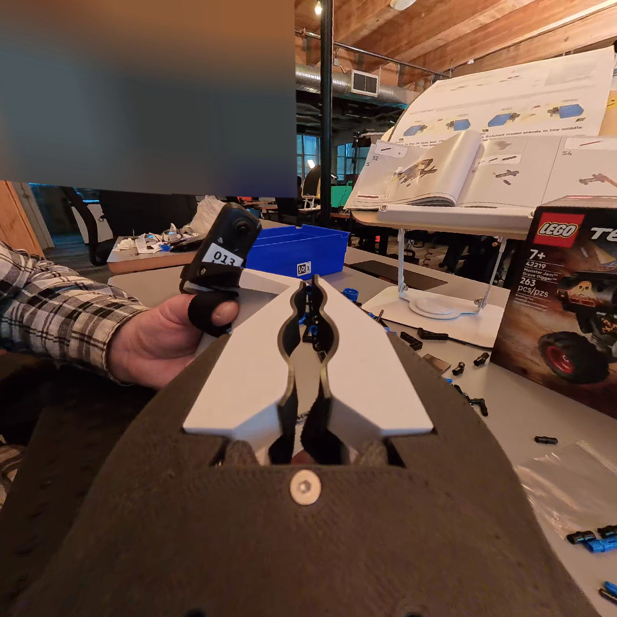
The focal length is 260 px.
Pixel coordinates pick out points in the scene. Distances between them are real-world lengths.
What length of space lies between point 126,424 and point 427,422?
26.7 centimetres

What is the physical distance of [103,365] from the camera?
24.7cm

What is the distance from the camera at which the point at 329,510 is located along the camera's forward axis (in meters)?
0.05

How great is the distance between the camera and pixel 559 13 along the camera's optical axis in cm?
379.0

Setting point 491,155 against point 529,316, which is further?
point 491,155

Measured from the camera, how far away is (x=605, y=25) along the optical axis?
3.79m

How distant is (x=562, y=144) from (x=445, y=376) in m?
0.34

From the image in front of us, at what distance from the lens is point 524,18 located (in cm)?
410.9

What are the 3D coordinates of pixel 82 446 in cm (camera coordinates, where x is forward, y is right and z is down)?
(21.2, -18.5, 11.3)

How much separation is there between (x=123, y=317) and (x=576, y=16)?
6801 mm

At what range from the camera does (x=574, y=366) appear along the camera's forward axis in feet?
0.87

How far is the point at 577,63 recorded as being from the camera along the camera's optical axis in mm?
402

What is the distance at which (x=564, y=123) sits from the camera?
349 millimetres

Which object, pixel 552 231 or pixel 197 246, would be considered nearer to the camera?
pixel 552 231

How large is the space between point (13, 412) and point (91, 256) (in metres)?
1.96

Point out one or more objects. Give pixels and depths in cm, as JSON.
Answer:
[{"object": "blue bin", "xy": [300, 250], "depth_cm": 58.8}, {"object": "set box", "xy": [567, 300], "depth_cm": 25.3}, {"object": "stand", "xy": [456, 217], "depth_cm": 35.6}]

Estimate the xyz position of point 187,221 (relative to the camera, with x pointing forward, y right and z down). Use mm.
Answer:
(1153, -541, -386)

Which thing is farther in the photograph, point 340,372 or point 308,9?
point 308,9
